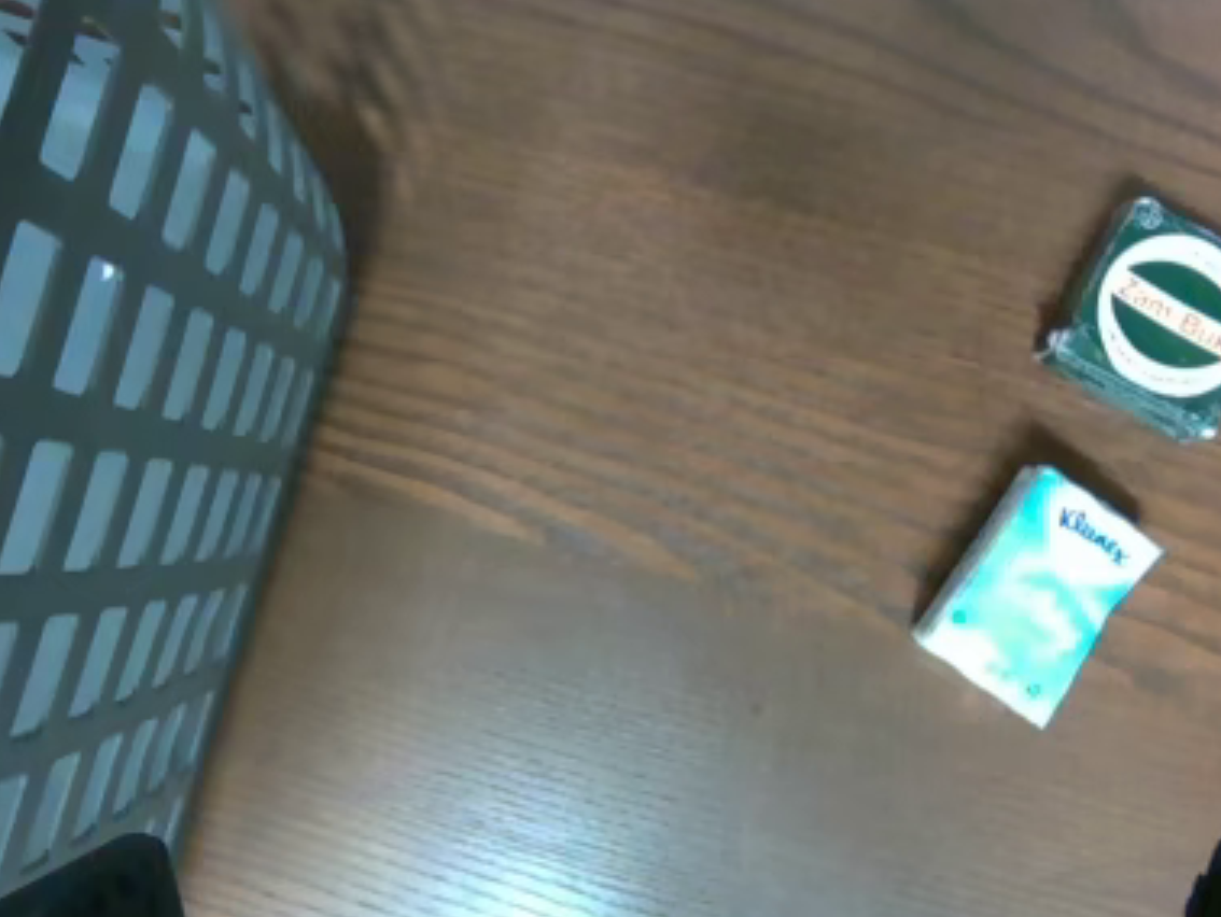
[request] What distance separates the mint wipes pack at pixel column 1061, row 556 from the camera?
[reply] 13.7in
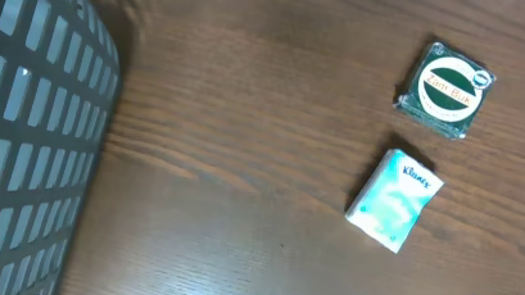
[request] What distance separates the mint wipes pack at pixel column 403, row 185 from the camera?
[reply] 13.7in
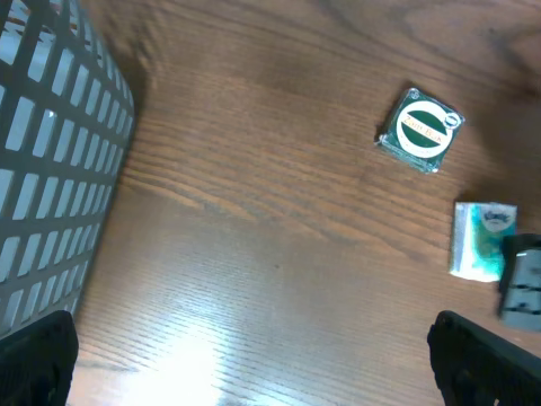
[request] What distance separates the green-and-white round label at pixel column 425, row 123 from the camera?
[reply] 14.2in
